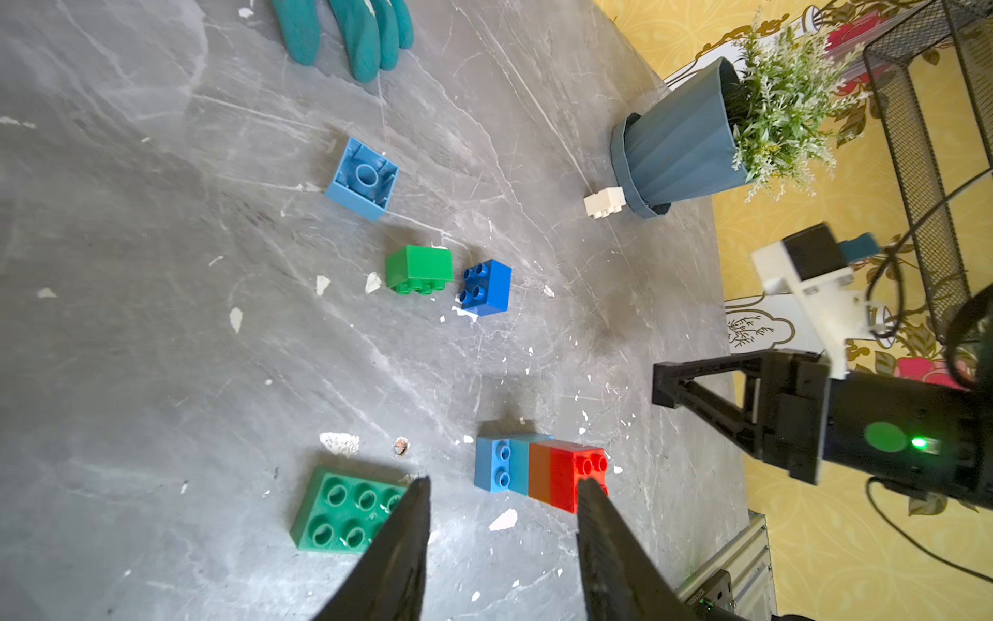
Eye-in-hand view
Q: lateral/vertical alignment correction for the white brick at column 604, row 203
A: right: 4 in and up: 0 in
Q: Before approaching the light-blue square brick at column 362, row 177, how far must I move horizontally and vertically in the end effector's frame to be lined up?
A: left: 3 in and up: 2 in
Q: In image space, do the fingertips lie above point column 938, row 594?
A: yep
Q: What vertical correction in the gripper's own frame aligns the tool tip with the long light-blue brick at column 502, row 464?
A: down: 5 in
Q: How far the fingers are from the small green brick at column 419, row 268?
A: 6 in
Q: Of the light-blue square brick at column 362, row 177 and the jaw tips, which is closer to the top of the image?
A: the light-blue square brick at column 362, row 177
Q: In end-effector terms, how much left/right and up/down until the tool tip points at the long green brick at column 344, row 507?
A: left: 3 in and down: 3 in
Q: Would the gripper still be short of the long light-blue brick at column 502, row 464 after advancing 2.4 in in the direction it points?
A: yep
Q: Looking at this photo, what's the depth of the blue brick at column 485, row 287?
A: 10 in
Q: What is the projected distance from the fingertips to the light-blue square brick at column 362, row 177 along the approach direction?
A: 6 in
